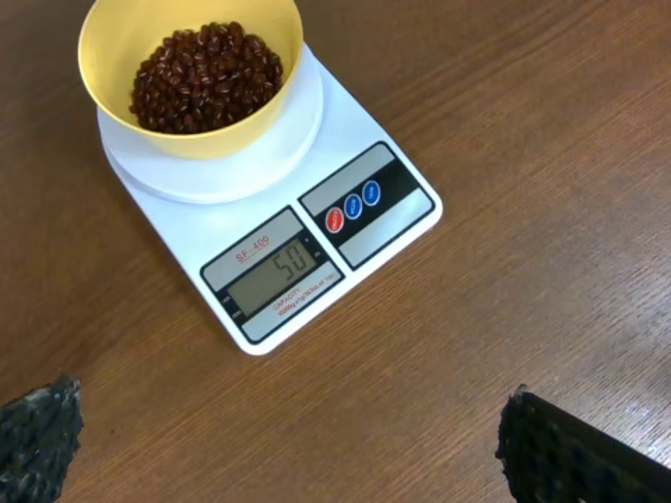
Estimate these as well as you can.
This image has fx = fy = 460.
1. Can you tell me whether the spot at column 45, row 429 or the beans at column 204, row 77 is closer to the camera?
Closer: the spot at column 45, row 429
2. Please determine how far apart the beans at column 204, row 77 and the display at column 274, row 268 are.
I'd say 4.8 inches.
3. Let me know the depth of the display at column 274, row 268.
10.6 inches or so.
4. ok so the spot at column 201, row 460 and the spot at column 568, row 479, which one is further away from the camera in this shot
The spot at column 201, row 460 is more distant.
